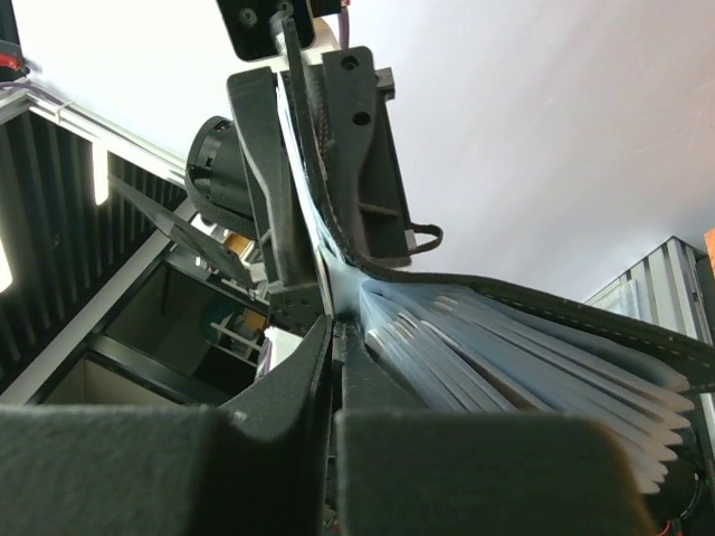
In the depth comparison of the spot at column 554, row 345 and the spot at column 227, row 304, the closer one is the spot at column 554, row 345.
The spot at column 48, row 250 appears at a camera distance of 323.8 centimeters.
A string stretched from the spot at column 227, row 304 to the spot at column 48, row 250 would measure 180.9 centimeters.
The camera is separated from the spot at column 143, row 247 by 447.7 centimeters.
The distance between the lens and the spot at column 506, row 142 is 58.1 centimeters.
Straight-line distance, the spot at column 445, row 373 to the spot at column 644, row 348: 4.9 centimeters.
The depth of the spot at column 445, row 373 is 12.8 centimeters.
